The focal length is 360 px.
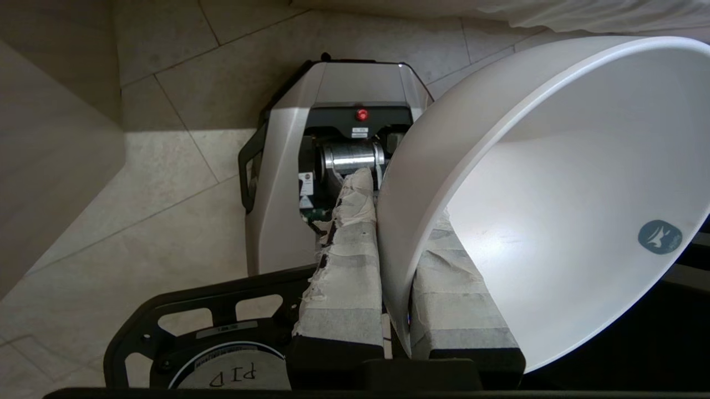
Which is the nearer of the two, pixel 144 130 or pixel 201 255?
pixel 144 130

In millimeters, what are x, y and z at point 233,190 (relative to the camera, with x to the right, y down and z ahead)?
(-362, -40, 1077)

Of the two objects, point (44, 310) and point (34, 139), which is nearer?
point (34, 139)

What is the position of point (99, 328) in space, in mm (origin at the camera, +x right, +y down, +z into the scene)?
(-777, 378, 1087)

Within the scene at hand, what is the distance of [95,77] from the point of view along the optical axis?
0.69 metres

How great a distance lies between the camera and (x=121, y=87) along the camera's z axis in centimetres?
89.1

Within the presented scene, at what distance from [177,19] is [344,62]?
43.9cm

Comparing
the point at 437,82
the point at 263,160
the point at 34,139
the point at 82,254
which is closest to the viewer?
the point at 34,139

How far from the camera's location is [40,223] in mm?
468

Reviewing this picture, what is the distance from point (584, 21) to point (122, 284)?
1.53 m

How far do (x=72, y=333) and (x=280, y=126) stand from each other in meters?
0.91

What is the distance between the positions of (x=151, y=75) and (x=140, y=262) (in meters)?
0.54

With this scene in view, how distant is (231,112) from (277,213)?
34.1 centimetres

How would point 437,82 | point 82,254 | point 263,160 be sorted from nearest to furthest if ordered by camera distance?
point 263,160 → point 82,254 → point 437,82

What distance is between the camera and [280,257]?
919 millimetres

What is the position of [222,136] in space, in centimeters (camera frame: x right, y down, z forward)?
(-37.4, -19.1, 101.5)

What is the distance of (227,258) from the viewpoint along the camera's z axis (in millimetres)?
1147

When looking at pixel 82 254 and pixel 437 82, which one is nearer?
pixel 82 254

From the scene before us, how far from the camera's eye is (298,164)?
2.900ft

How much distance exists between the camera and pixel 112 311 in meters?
1.08

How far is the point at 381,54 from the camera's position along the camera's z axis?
1088 millimetres

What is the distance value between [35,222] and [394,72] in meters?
0.74

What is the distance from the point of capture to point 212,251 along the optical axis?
112.2 centimetres
